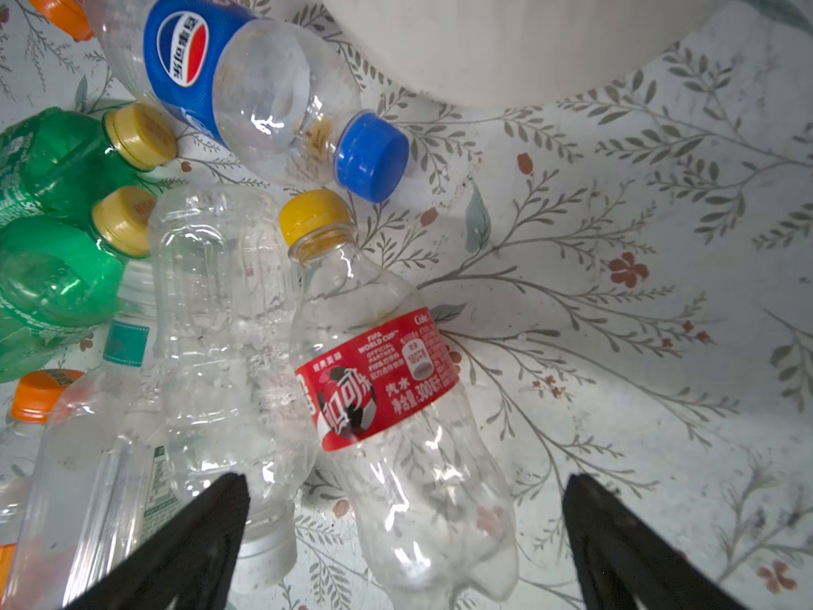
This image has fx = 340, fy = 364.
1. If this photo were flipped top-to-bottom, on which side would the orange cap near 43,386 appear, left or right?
left
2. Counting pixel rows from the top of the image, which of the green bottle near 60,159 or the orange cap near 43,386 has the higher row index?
the orange cap
